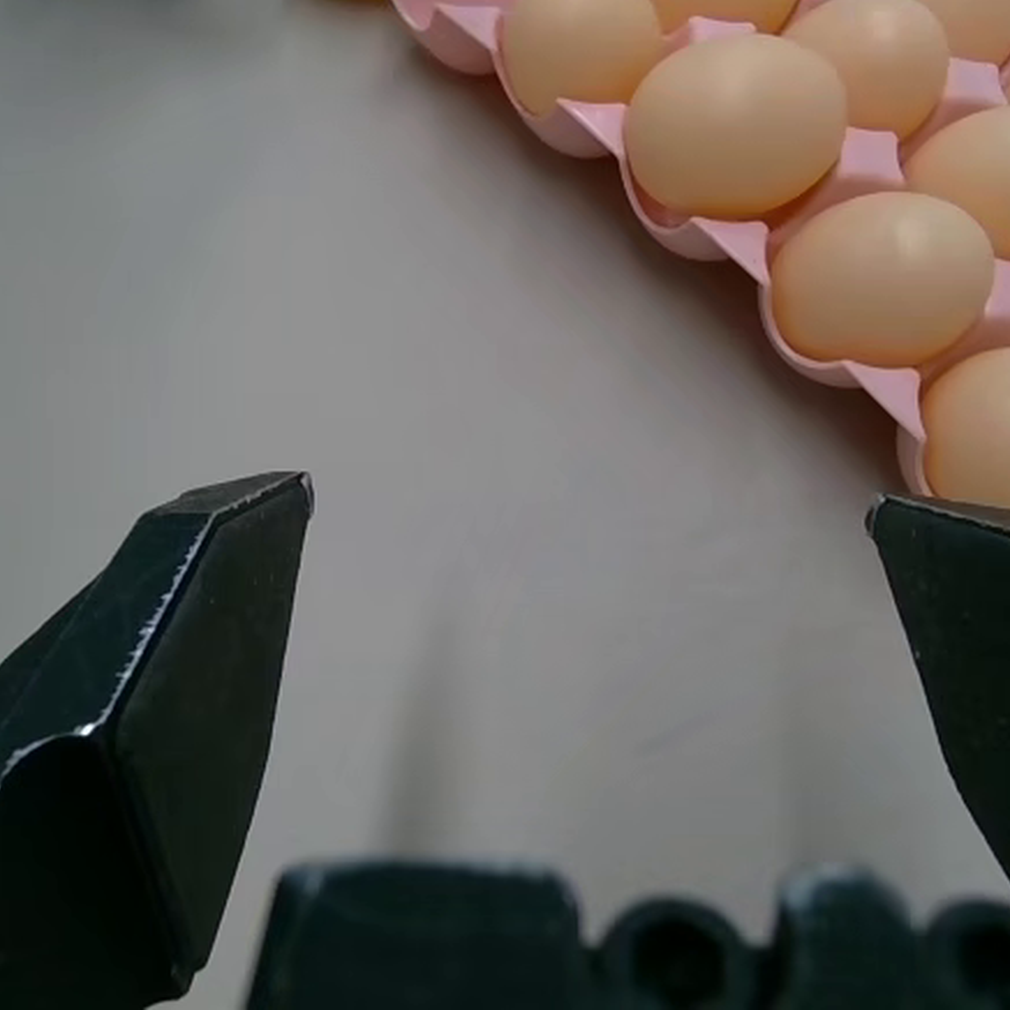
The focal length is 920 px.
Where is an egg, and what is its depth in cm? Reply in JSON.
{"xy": [733, 130], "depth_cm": 19.2}
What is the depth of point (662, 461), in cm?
20.7
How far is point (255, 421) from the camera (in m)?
0.20
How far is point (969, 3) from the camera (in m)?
0.23
